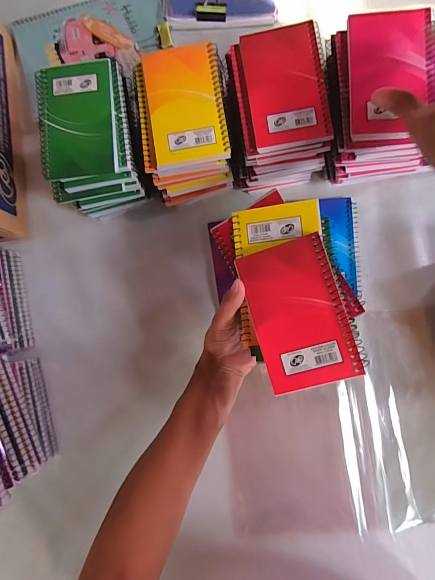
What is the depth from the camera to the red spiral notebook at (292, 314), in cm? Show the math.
Edges: (278, 244), (324, 384)
Actual span parallel to the image plane ≈ 13.2 cm
Apparent span = √((324 − 278)² + (384 − 244)²) = 147 px
Focal length ≈ 330 px
Distance = focal length × actual span ÷ apparent span = 330 × 13.2 ÷ 147 = 29.6 cm
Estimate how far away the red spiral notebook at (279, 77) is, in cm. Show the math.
Edges: (278, 27), (299, 146)
Actual span parallel to the image plane ≈ 13.0 cm
Apparent span = √((299 − 278)² + (146 − 27)²) = 121 px
Distance = focal length × actual span ÷ apparent span = 330 × 13.0 ÷ 121 = 35.5 cm
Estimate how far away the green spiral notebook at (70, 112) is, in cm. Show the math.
Edges: (72, 64), (80, 177)
Actual span parallel to the image plane ≈ 12.4 cm
Apparent span = √((80 − 72)² + (177 − 64)²) = 113 px
Distance = focal length × actual span ÷ apparent span = 330 × 12.4 ÷ 113 = 36.2 cm
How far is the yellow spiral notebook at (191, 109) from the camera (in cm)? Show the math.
Edges: (176, 47), (194, 165)
Actual span parallel to the image plane ≈ 13.3 cm
Apparent span = √((194 − 176)² + (165 − 47)²) = 119 px
Distance = focal length × actual span ÷ apparent span = 330 × 13.3 ÷ 119 = 36.9 cm
